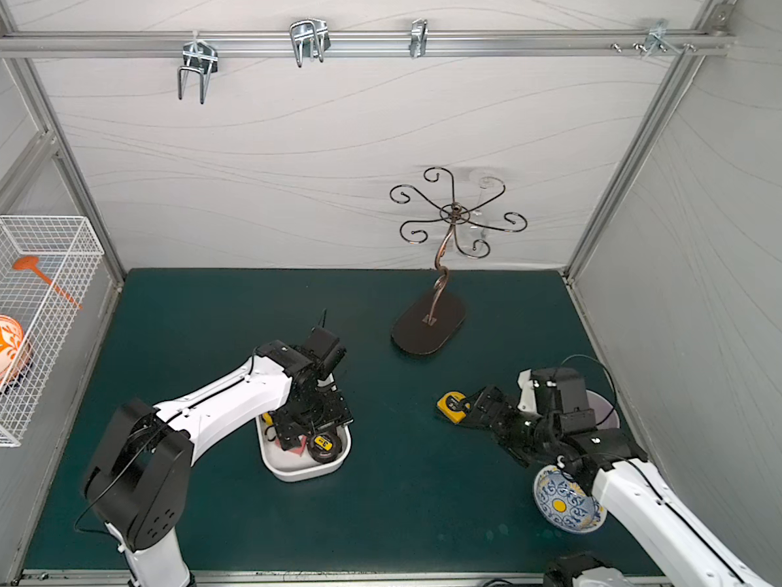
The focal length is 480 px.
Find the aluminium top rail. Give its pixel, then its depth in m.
(187, 47), 0.797 m
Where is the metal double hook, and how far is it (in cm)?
(199, 55), 79.6 cm
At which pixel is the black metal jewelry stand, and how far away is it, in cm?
(429, 326), 111.0 cm
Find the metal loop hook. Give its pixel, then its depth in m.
(310, 36), 0.782 m
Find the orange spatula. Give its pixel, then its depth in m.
(23, 262), 0.796 m
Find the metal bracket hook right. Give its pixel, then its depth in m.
(657, 37), 0.783 m
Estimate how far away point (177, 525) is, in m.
0.506
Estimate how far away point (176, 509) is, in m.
0.485
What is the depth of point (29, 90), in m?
0.870
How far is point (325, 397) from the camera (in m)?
0.810
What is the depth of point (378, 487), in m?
0.892
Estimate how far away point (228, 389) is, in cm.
56.1
